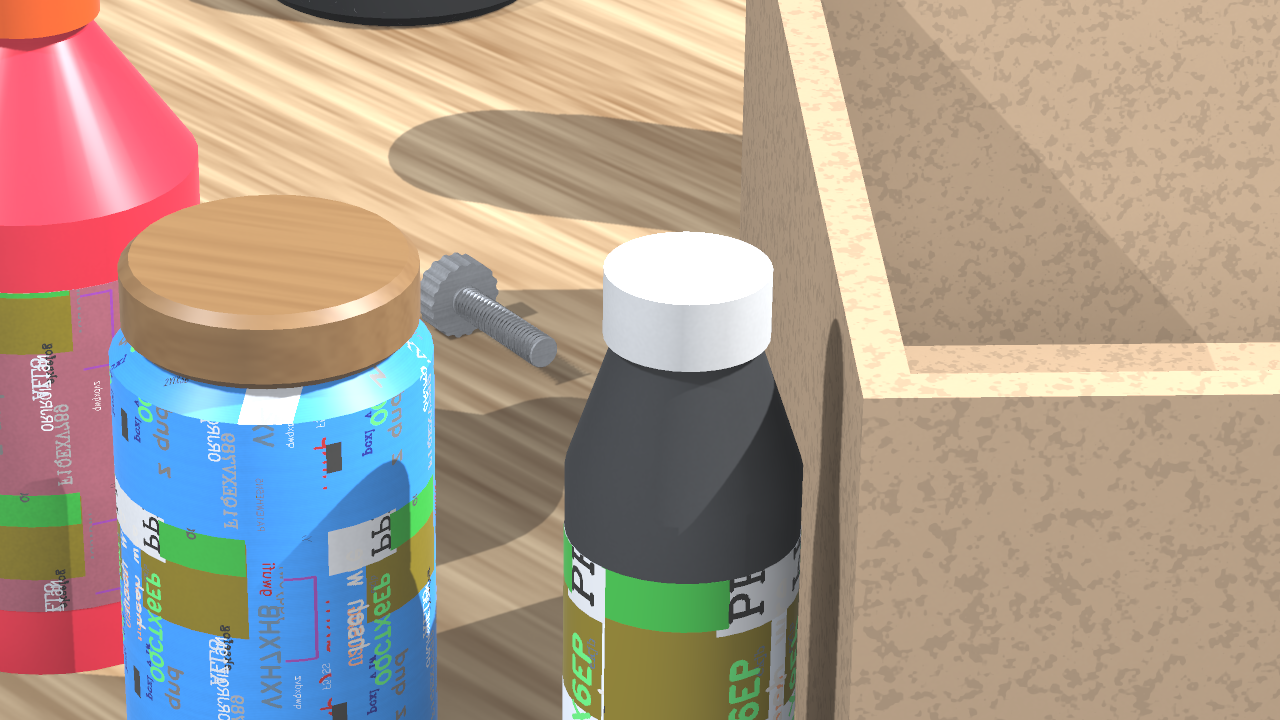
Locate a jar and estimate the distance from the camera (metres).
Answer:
[275,466], 0.737 metres

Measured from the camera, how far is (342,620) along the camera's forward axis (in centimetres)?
75.6

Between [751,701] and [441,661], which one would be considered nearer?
[751,701]

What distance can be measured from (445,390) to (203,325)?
0.224 m

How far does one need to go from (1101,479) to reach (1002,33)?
25.2 cm

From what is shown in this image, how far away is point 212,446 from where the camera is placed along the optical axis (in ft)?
2.417

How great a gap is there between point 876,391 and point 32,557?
0.212m

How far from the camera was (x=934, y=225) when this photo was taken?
953 millimetres

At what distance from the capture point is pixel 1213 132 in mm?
946

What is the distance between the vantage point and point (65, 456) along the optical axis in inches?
31.96

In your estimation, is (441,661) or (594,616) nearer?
(594,616)

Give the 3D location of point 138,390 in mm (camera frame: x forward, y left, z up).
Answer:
(743, 92, -6)

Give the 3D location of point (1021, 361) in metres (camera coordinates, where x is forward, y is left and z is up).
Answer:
(0.961, -0.091, 0.000)

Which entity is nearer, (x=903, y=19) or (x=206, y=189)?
(x=903, y=19)

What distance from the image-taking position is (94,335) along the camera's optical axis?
802 mm

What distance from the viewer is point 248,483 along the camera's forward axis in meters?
0.739

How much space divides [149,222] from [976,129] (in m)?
0.227

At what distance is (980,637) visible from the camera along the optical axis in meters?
0.712
